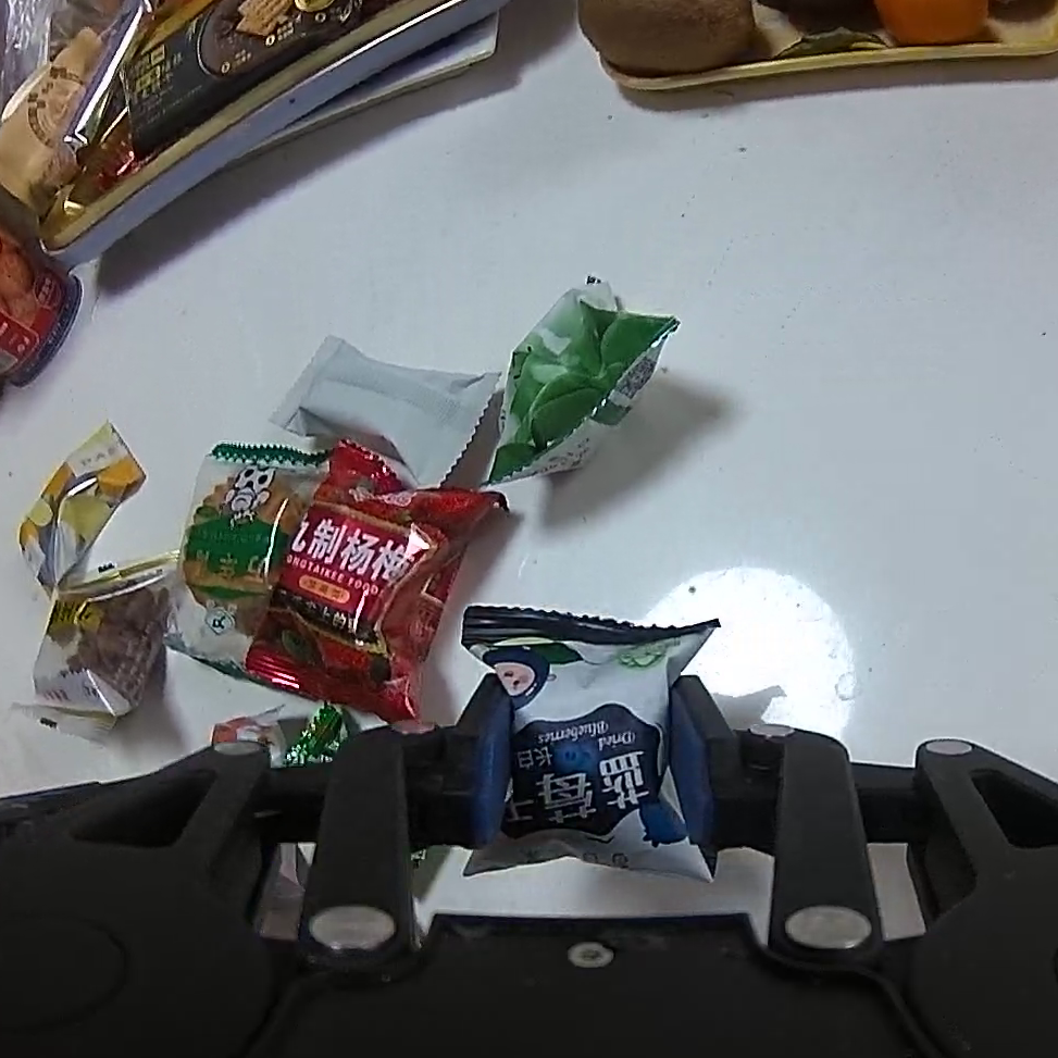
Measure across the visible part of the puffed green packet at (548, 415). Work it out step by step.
True size ≈ 5.6 cm
Edge pixels: (506, 482), (621, 303)
Size in the image = √((621 − 506)² + (482 − 303)²) = 213 px
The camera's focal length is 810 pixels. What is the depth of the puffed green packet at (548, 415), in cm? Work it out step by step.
Depth = focal length × true size / size in the image = 810 × 5.6 / 213 = 21.3 cm
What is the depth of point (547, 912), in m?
0.18
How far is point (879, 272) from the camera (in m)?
0.23
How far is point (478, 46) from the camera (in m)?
0.30
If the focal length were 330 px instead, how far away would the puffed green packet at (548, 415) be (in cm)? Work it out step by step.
Depth = focal length × true size / size in the image = 330 × 5.6 / 213 = 8.7 cm
